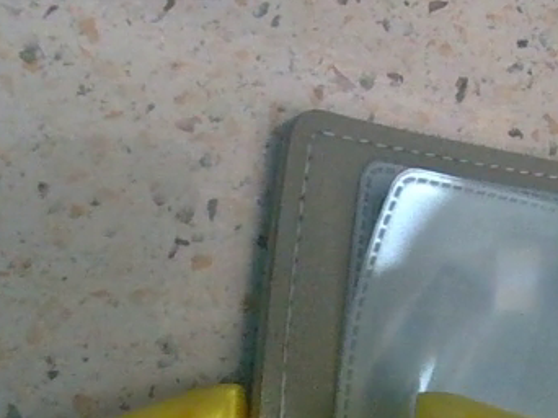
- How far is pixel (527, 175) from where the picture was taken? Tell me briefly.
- Looks like 10.3 cm.
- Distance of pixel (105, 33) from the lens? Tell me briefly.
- Around 8.9 cm.
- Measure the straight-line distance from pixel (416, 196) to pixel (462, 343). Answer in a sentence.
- I'd say 2.5 cm.
